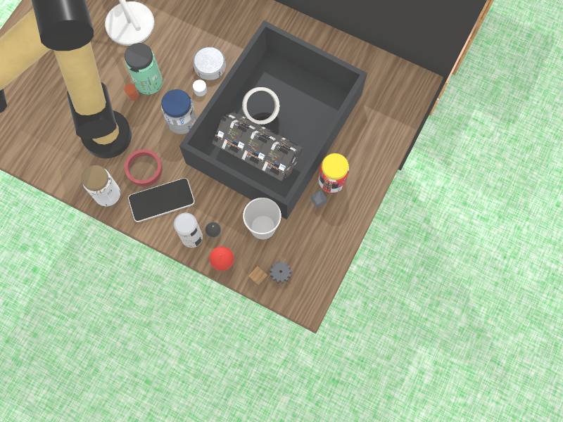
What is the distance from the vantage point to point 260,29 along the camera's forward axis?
1703 mm

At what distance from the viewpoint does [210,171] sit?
166.5 centimetres

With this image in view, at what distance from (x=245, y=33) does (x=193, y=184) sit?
0.456m

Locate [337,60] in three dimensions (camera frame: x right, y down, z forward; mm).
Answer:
(140, -378, 1678)

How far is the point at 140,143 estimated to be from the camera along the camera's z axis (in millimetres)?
1740

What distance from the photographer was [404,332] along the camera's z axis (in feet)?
7.597

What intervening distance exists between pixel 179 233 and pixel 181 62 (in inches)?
20.77

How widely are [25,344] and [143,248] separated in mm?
511

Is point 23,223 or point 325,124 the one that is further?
point 23,223

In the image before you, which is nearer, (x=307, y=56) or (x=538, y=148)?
(x=307, y=56)

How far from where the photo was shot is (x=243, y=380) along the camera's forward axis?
2266 mm

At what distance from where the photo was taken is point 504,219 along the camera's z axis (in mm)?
2435

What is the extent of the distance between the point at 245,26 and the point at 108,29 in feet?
1.230

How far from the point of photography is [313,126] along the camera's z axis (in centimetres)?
175.3

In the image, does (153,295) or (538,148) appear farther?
(538,148)

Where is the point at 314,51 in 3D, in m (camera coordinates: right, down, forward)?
(0.084, -0.401, 1.685)

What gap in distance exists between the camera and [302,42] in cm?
169.2
